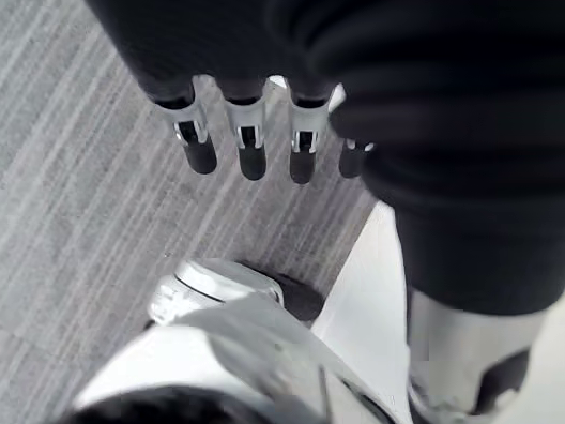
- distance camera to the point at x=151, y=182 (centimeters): 61.2
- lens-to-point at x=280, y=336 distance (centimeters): 15.3
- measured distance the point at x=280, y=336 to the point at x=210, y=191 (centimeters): 48.4
